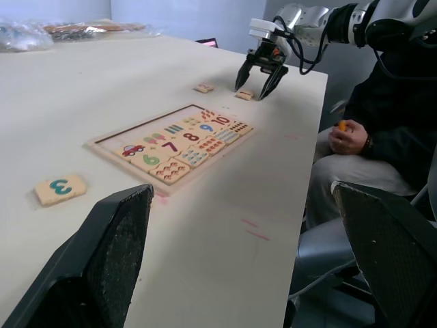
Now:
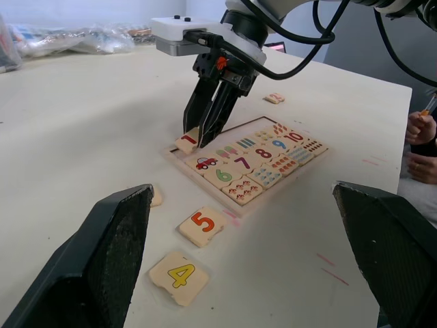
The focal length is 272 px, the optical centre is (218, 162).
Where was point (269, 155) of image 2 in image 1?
[196, 138]
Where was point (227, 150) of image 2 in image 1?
[155, 137]
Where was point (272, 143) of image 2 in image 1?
[200, 127]
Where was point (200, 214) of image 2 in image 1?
hidden
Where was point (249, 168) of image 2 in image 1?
[177, 151]
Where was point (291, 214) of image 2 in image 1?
[218, 188]
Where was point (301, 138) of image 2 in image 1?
[228, 121]
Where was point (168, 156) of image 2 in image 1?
[93, 147]
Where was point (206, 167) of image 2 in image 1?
[133, 154]
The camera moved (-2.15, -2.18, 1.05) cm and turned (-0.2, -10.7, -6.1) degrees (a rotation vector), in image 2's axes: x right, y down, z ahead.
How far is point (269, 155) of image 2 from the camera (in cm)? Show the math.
Same point in image 1: (196, 138)
Lens distortion: small
Corrected for the turn = (196, 138) rotated by (0.2, 10.7, 6.1) degrees = (250, 137)
Parallax in x = 250 - 269 = -19 px
Pixels from centre = 250 - 218 = 32 px
Depth = (focal length * move right - pixels from centre * move ahead) / parallax = (272 * (-2.15) - 32 * 1.05) / (-19) = (-584.8 - 33.6) / (-19) = -618.4 / (-19) = 32.5 cm
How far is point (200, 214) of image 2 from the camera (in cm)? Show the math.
Same point in image 1: hidden, so can't triangulate
Depth ≈ 23.4 cm
